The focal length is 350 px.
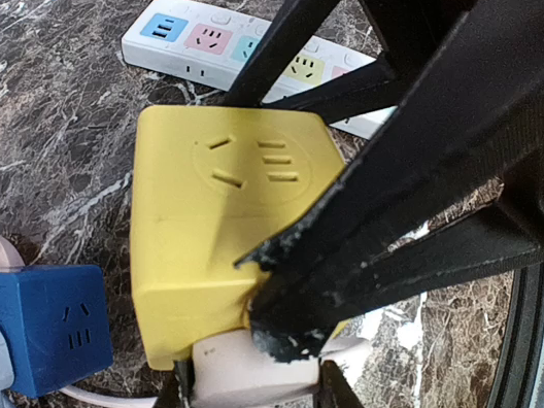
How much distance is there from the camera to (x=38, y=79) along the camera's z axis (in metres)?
0.260

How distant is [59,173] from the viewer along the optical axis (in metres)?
0.233

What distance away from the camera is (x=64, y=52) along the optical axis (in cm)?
27.8

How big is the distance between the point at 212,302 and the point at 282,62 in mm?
71

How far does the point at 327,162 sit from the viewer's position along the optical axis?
95 millimetres

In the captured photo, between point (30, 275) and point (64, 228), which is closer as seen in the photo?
point (30, 275)

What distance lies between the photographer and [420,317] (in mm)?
244

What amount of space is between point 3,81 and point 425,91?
0.358 m

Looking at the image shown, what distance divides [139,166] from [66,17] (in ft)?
1.132

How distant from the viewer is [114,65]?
0.923 ft

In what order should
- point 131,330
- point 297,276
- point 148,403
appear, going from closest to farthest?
point 297,276, point 148,403, point 131,330

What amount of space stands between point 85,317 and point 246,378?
0.122m

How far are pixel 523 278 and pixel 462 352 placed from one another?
0.108m

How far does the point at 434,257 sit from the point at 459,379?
0.768 feet

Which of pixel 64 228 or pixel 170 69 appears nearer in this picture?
pixel 64 228

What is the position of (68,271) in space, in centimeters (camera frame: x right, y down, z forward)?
(-10.1, 3.5, 15.4)

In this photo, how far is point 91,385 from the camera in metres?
0.183

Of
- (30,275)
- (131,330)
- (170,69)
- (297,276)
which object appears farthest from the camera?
(170,69)

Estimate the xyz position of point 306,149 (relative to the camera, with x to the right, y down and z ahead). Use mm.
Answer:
(10, -15, 97)

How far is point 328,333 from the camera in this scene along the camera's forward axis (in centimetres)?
7.5

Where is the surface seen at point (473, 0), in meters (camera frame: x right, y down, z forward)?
(0.046, -0.045, 0.062)

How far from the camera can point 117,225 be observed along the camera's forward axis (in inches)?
8.98

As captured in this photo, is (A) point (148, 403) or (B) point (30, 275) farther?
(A) point (148, 403)
